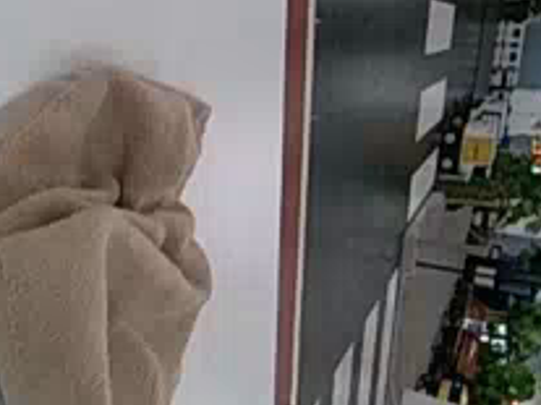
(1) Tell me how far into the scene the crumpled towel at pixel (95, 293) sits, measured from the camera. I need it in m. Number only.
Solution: 0.25
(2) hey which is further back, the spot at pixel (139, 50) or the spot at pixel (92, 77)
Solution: spot at pixel (139, 50)
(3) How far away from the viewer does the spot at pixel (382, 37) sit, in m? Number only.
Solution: 4.63
